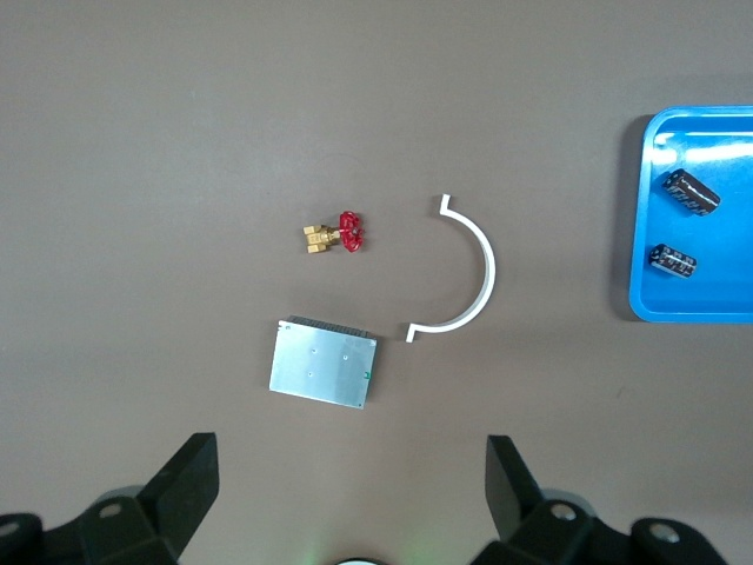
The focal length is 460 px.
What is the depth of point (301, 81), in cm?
57.8
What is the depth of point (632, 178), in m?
0.58
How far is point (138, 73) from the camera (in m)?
0.58
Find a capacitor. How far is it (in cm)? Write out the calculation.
Position in the image: (673, 261)
Edges: (650, 251), (693, 271)
Size in the image = √((693 − 650)² + (271 − 251)²) = 47 px
Physical size ≈ 5.6 cm
Depth = focal length × physical size / size in the image = 460 × 5.6 / 47 = 54.8 cm
